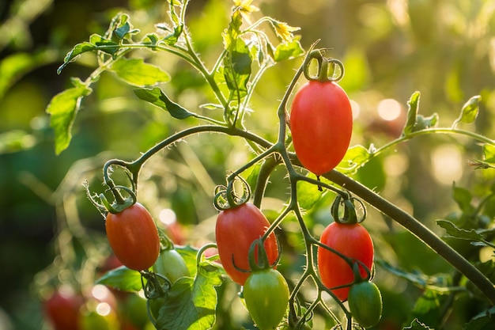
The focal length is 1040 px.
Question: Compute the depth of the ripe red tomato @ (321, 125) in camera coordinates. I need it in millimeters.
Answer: 448 millimeters

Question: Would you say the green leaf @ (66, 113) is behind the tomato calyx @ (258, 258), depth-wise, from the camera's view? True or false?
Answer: True

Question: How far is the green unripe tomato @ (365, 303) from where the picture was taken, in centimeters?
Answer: 44.8 centimeters

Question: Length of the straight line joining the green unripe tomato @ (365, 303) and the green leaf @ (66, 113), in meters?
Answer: 0.206 meters

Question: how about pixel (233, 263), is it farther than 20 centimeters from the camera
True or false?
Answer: True

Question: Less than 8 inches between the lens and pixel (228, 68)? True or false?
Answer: False

